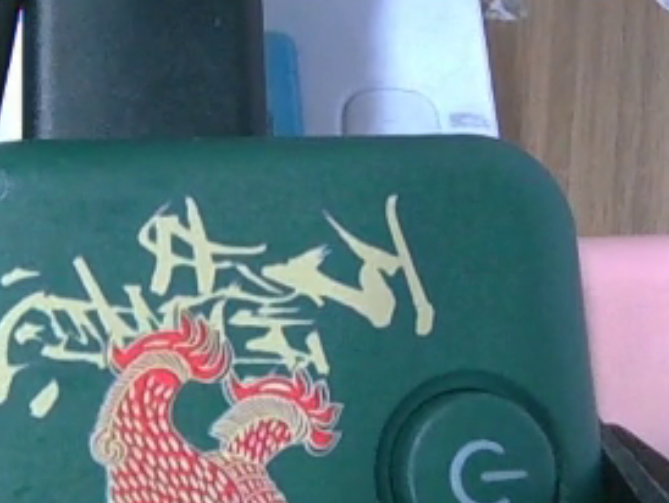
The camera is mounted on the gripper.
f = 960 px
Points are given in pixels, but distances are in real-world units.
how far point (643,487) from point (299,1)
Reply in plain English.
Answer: They're about 0.094 metres apart.
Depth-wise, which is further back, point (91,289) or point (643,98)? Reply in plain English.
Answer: Point (643,98), it's more distant.
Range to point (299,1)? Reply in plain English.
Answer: Depth: 0.146 metres.
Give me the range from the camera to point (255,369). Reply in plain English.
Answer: Looks like 0.074 metres.
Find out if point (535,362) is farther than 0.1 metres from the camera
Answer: No.
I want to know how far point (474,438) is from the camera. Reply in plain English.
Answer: It's about 0.077 metres away.
